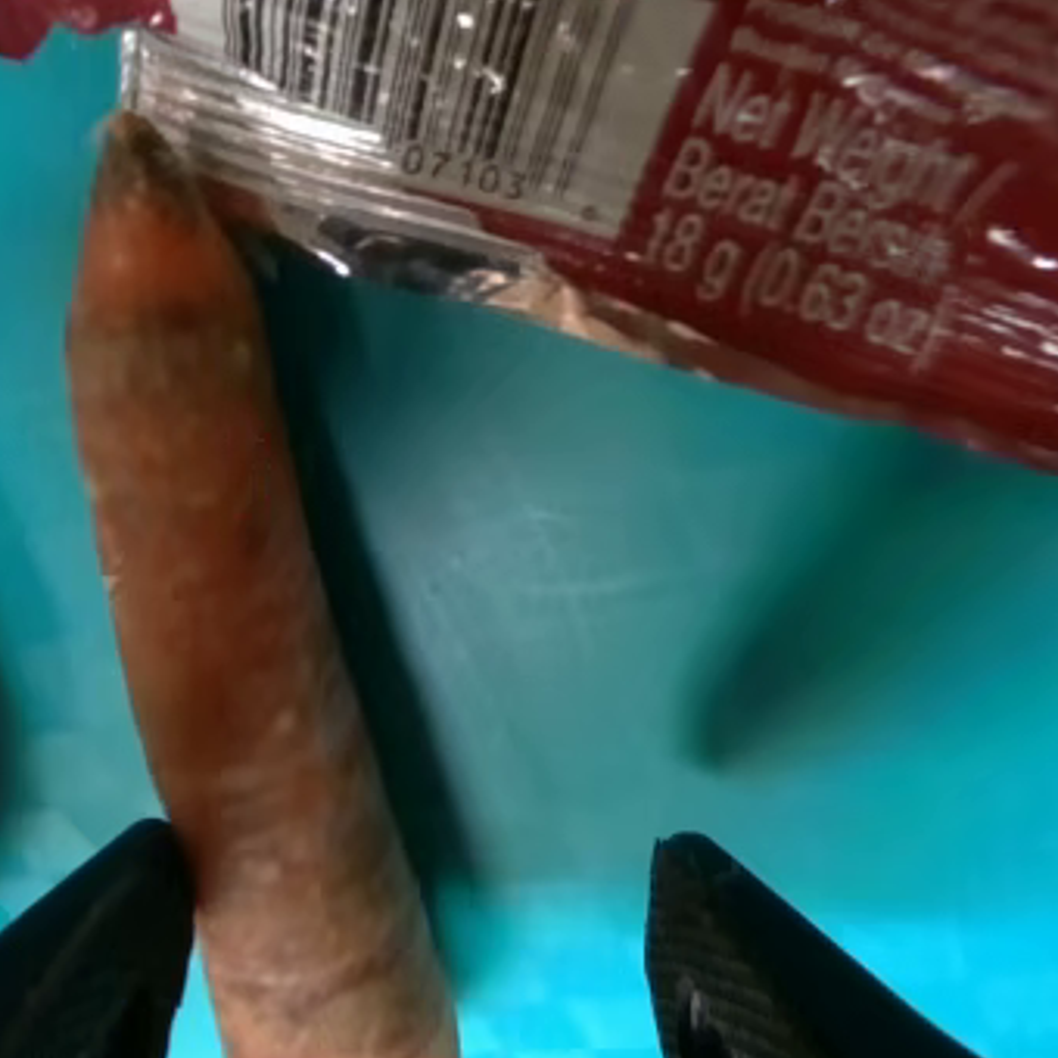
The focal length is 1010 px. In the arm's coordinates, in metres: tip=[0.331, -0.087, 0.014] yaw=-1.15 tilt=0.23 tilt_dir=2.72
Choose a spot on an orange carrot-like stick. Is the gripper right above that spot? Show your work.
Orange carrot-like stick: at (328, 981)
Spot straight below the gripper: (414, 873)
Offset right in the picture ≈ -0.006 m
Offset up in the picture ≈ -0.006 m
Picture right, in the arm's axes = (cos(yaw), sin(yaw)) = (cos(-1.15), sin(-1.15)) = (0.408, -0.913)
Picture up, in the arm's axes = (-sin(yaw), cos(yaw)) = (0.913, 0.408)
Move = offset right * picture right + offset up * picture up = -0.006 * (0.408, -0.913) + (-0.006) * (0.913, 0.408) = (-0.008, 0.003) m
Goal = tip + move = (0.331, -0.087) + (-0.008, 0.003) = (0.323, -0.084) m
Distance to move = sqrt((-0.008)^2 + 0.003^2) = 0.009 m
Lined up (within 0.02 m)? 0.009 < 0.02, so yes
